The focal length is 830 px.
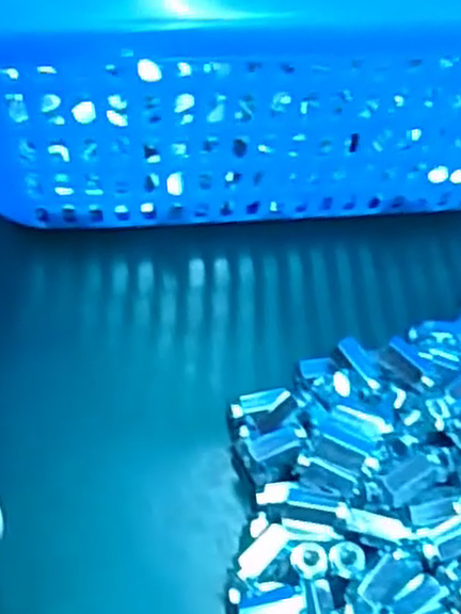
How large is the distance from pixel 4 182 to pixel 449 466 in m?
0.177

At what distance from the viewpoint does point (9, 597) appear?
25.8 cm

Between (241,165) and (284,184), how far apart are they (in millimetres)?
23

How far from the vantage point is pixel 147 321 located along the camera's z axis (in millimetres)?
361

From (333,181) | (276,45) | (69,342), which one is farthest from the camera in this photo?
(69,342)

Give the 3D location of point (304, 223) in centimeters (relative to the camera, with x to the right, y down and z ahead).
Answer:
(3.0, -3.2, 34.3)

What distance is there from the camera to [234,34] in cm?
21.3

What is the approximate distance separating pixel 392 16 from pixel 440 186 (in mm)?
119

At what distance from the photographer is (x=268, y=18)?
0.212 meters

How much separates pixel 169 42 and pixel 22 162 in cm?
8.7

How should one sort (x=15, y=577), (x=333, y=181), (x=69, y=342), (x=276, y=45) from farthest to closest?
(x=69, y=342) → (x=333, y=181) → (x=15, y=577) → (x=276, y=45)

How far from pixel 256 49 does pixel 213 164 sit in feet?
0.273

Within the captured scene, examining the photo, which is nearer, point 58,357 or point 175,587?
point 175,587

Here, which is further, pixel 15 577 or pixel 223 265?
pixel 223 265

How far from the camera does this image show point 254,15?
21.3 cm

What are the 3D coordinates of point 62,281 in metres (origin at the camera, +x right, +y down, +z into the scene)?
(-0.066, -0.009, 0.338)

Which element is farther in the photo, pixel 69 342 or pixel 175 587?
pixel 69 342

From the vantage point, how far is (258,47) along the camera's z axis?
0.215 metres

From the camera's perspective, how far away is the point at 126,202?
1.027 feet

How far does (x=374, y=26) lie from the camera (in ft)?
0.712

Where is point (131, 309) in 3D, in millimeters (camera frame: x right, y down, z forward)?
(-41, 2, 353)

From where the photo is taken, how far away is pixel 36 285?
0.337 m

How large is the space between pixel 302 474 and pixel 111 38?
14.2 cm
